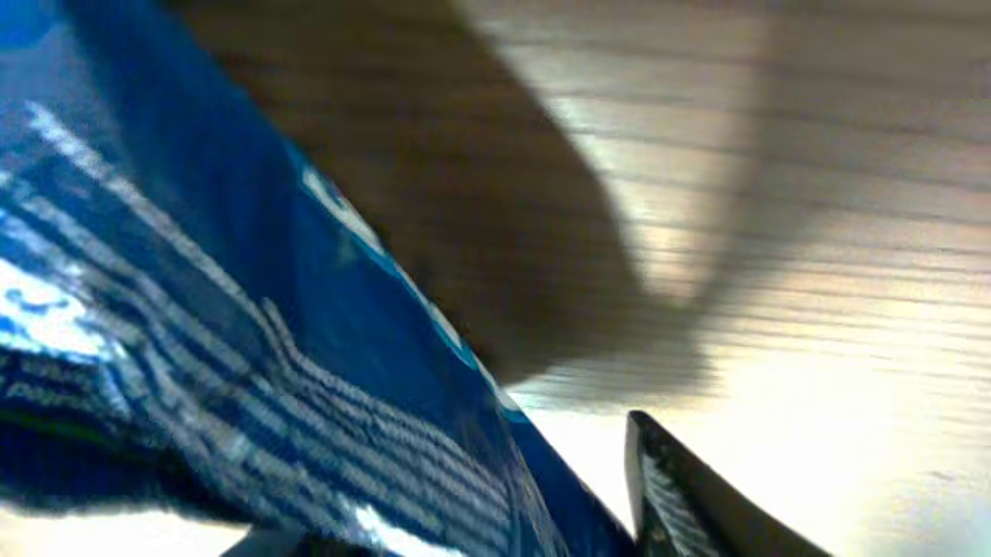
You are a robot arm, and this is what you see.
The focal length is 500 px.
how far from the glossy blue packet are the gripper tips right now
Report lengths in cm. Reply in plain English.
Straight-line range from the fingertips to the glossy blue packet: 5.3cm.

